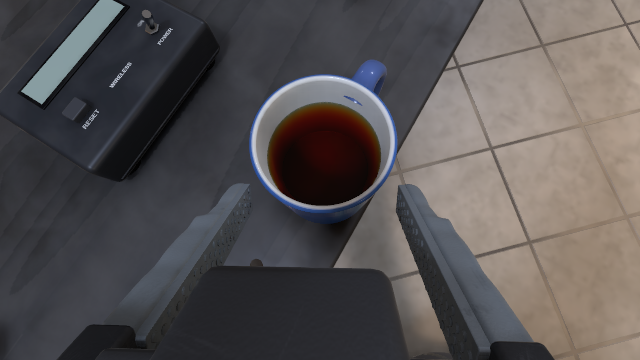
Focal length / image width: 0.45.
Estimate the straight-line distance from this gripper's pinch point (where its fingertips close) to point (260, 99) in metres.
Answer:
0.14

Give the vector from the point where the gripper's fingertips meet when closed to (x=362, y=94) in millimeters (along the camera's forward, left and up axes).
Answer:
(2, -22, 58)

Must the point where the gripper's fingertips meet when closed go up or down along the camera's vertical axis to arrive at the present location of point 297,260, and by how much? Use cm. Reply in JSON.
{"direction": "down", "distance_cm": 5.5}

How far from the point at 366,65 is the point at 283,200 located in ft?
0.32

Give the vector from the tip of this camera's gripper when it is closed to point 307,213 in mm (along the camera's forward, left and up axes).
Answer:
(-6, 9, -8)

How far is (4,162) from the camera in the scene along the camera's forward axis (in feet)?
0.88

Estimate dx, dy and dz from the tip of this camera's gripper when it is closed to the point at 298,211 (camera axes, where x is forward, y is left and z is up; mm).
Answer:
(-1, 14, -8)

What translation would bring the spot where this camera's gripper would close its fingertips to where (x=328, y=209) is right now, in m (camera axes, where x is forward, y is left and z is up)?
(-0.016, -0.002, -0.005)

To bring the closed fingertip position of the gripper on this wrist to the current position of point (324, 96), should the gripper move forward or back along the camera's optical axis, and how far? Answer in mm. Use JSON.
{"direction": "forward", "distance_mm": 19}

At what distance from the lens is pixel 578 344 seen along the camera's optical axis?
840mm

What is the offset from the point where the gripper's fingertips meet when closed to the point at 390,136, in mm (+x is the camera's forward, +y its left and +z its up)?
(-8, -36, 33)

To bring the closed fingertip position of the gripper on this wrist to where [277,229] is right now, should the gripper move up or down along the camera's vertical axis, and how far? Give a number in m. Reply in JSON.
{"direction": "down", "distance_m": 0.031}

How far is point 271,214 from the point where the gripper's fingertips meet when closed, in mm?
93

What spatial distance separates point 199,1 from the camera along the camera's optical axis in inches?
11.79

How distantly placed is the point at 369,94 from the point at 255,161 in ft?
0.24

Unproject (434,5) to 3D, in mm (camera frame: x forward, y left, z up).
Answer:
(288, -110, 168)

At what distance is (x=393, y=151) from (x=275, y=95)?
72 millimetres

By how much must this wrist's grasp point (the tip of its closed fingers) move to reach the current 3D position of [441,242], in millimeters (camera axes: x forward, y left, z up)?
(-59, -43, -13)

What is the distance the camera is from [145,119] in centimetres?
23.6

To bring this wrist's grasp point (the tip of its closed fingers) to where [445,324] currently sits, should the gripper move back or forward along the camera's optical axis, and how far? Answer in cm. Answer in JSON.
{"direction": "back", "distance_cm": 7.6}
